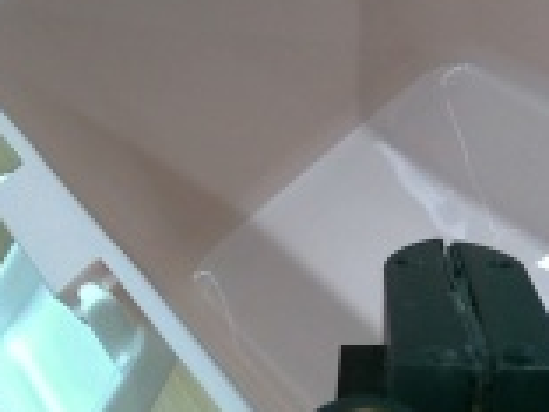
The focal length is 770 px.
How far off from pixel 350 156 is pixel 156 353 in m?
0.10

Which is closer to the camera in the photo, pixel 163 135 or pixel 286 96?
pixel 163 135

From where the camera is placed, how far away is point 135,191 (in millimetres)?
260

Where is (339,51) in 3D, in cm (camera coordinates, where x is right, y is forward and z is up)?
(2.5, 28.5, 5.7)

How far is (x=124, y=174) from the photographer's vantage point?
0.837 feet

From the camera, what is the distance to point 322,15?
274 millimetres

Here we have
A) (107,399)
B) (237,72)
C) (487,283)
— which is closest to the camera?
(487,283)

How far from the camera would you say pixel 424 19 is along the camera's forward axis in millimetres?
294

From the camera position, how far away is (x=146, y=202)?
0.868 feet

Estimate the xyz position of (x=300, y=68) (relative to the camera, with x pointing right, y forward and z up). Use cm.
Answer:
(1.0, 27.9, 4.9)

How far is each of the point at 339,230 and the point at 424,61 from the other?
83 mm

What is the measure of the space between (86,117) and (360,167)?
0.330ft

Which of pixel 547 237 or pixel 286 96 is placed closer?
pixel 547 237

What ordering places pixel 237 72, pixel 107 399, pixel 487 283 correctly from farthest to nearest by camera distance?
pixel 237 72 > pixel 107 399 > pixel 487 283

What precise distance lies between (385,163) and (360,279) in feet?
0.17

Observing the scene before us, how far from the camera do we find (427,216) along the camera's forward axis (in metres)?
0.26

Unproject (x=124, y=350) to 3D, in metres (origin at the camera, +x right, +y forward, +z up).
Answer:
(-0.046, 0.248, -0.046)

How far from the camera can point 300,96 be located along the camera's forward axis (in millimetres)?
284

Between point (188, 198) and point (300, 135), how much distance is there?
0.05m

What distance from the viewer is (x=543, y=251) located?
233 millimetres

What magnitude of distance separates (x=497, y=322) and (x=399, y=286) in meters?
0.01

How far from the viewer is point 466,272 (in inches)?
3.91
